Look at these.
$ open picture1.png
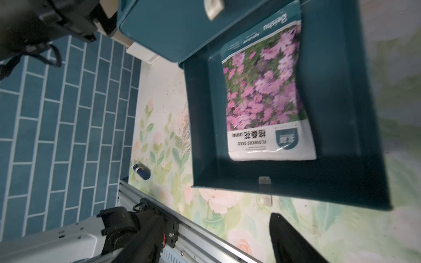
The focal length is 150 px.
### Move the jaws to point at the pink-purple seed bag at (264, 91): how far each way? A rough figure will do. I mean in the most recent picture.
right: 7 centimetres, up: 5 centimetres

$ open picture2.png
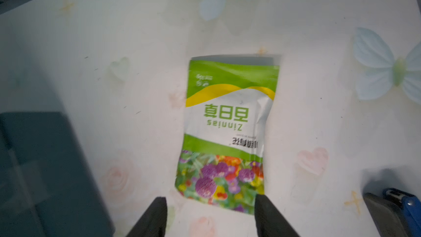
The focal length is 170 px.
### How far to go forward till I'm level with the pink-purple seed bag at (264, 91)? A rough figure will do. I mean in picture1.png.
about 13 centimetres

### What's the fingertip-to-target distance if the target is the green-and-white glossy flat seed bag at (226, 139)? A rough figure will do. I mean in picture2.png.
about 13 centimetres

